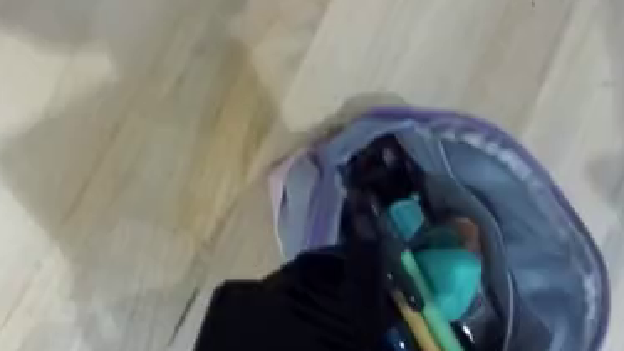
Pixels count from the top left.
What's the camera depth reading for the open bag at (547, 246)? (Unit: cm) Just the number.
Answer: 26.4
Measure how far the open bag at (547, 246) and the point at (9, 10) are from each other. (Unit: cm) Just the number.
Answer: 25.1
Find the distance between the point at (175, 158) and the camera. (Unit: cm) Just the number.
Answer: 29.7
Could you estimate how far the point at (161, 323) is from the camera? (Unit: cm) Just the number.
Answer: 30.0
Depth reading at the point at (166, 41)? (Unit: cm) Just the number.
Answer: 29.3
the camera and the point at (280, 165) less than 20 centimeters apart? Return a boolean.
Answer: False
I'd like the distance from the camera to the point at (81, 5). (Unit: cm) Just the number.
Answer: 28.2
